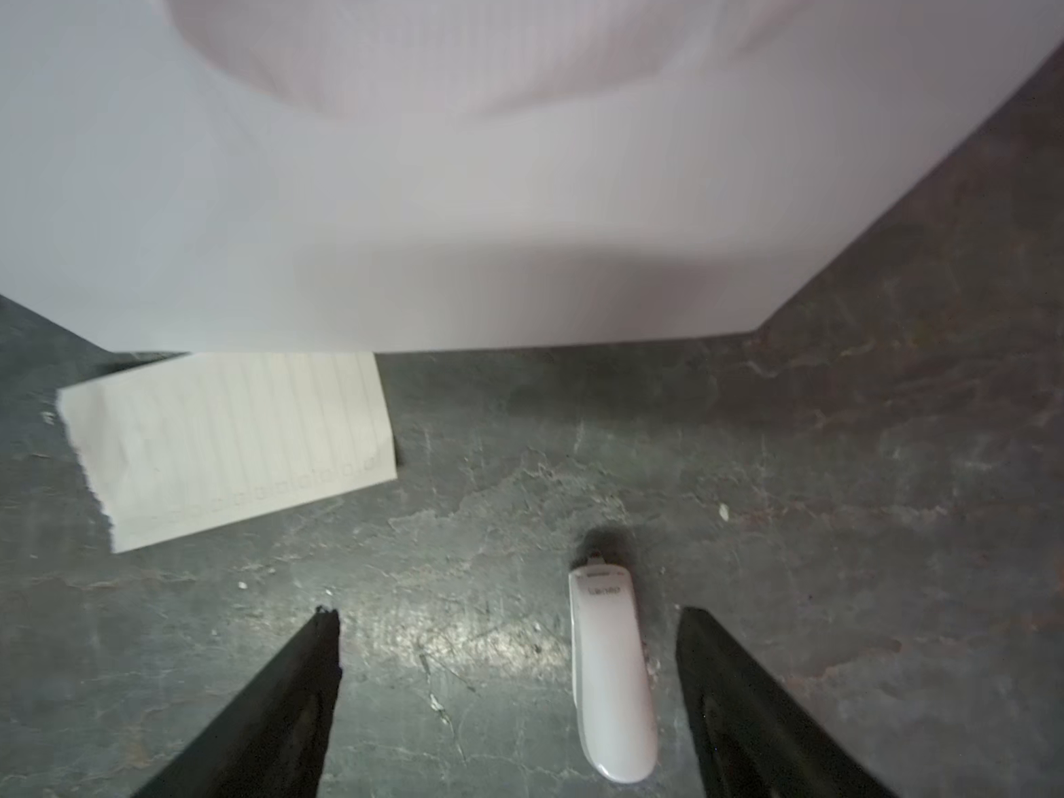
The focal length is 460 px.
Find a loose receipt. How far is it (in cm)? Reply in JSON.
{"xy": [232, 449], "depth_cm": 19.8}
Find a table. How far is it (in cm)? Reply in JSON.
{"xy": [916, 476], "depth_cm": 17.8}
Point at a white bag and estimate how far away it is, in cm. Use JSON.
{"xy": [422, 194], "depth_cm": 10.0}
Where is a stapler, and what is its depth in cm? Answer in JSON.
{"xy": [610, 674], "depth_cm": 15.6}
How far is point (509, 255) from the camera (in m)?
0.118
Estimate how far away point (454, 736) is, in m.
0.192
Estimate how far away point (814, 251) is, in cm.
11.9
